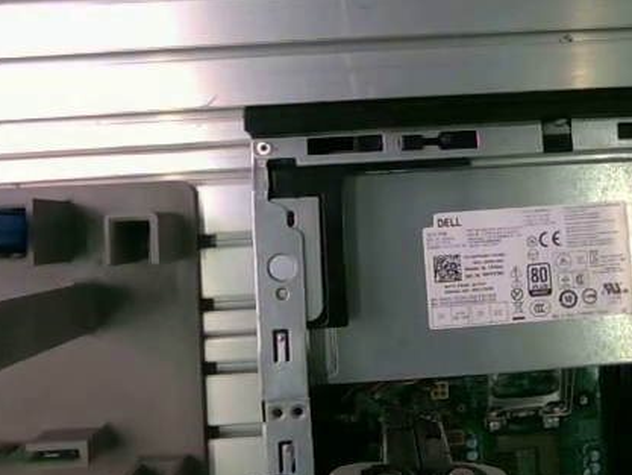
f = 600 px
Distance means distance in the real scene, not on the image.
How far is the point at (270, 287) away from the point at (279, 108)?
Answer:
6.2 cm
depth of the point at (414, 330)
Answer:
22.1 cm
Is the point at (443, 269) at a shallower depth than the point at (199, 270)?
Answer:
Yes
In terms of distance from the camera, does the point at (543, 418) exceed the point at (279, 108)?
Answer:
Yes
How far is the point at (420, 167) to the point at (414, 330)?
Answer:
6.0 cm
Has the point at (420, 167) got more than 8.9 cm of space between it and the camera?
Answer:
Yes
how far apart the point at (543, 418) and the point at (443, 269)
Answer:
18.8 cm
